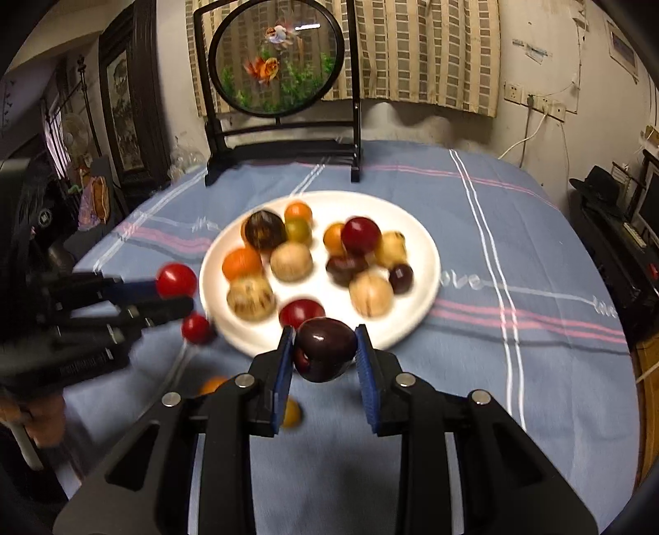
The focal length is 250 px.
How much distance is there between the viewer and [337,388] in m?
0.187

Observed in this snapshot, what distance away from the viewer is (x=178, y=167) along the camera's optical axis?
1.223 metres

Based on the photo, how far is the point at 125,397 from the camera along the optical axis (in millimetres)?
170

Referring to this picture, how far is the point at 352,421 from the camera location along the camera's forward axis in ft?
0.542

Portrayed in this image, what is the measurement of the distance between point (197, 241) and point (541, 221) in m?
0.562

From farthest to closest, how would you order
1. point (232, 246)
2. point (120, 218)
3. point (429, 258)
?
1. point (120, 218)
2. point (232, 246)
3. point (429, 258)

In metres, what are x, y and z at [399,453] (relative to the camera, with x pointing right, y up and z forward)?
(0.053, -0.133, 0.141)

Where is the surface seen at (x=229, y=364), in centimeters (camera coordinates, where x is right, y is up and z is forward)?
(-8.8, -8.7, 20.7)

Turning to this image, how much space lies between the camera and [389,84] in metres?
0.787

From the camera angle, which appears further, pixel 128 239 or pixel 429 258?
pixel 128 239

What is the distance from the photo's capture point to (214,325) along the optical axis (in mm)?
200

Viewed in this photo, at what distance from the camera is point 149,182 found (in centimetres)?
128.8

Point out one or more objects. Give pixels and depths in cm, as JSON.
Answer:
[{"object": "dark plum", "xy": [324, 350], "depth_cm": 10.1}]

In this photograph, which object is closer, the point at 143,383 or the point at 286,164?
the point at 143,383

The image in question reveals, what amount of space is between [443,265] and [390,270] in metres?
0.081

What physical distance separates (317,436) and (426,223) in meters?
0.294

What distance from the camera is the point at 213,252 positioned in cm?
27.8

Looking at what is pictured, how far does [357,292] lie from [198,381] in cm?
16.7
